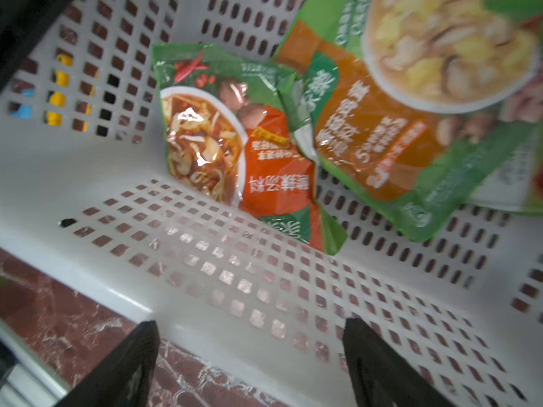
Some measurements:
* **depth at the spot at (339, 60):** 15 cm
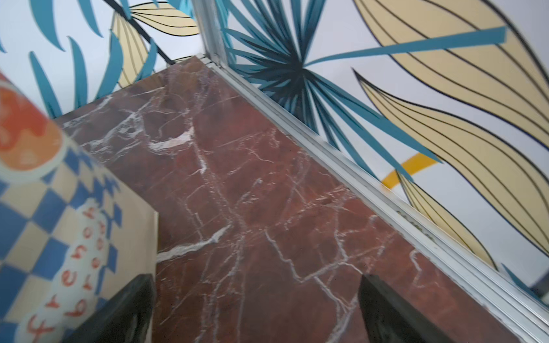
* **depth at the spot at (100, 59):** 37 cm
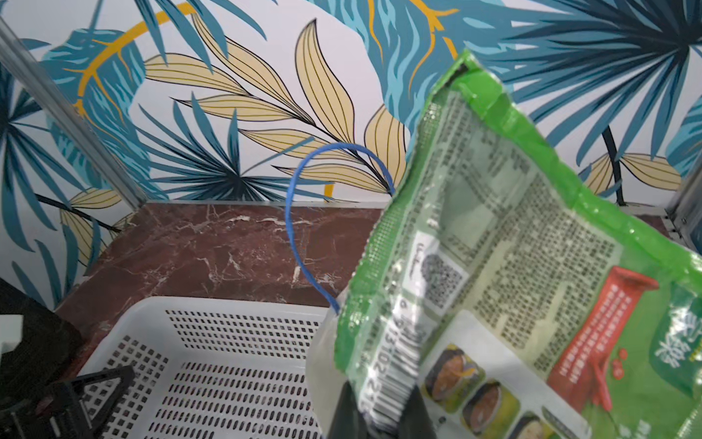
* **depth at the spot at (142, 318):** 52 cm
